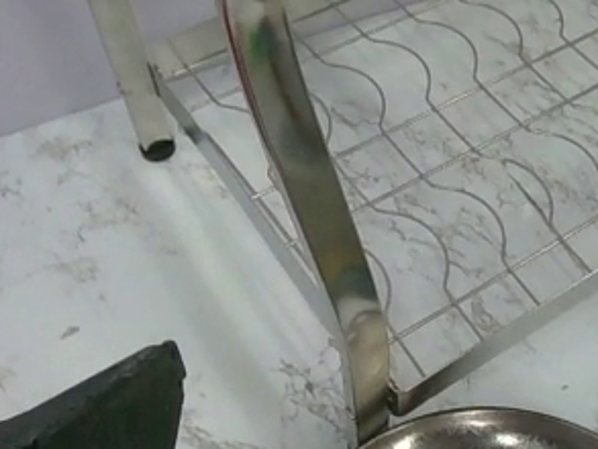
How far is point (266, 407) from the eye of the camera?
1.477ft

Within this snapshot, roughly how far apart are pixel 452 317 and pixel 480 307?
0.74 inches

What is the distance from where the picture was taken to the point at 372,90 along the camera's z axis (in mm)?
587

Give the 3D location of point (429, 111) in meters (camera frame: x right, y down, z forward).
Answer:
(0.094, -0.081, 0.571)

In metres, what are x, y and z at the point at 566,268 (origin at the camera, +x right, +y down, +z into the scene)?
(0.167, 0.027, 0.483)

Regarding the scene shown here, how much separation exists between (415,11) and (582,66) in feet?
0.457

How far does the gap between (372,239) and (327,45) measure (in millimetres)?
183

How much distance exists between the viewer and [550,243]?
49.4 cm

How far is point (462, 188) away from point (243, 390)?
195 mm

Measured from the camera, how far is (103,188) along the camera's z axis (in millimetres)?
553

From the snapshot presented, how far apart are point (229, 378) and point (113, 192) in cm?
16.2

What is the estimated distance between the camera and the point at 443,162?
21.33 inches

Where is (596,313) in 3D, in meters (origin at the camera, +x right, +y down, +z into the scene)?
(0.180, 0.054, 0.463)

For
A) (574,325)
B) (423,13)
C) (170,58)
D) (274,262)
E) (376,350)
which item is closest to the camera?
(376,350)

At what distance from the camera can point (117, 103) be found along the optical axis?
1.966 feet

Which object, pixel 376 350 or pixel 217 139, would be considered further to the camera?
pixel 217 139

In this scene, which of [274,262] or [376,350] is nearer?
[376,350]

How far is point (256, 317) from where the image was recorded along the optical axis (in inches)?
19.10

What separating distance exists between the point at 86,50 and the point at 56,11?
0.036 metres

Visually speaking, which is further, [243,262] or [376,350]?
[243,262]

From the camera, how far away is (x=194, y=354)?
18.67 inches

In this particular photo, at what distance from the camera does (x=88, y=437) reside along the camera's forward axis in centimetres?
11.0

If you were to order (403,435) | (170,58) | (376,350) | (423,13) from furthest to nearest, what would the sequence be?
(423,13), (170,58), (403,435), (376,350)
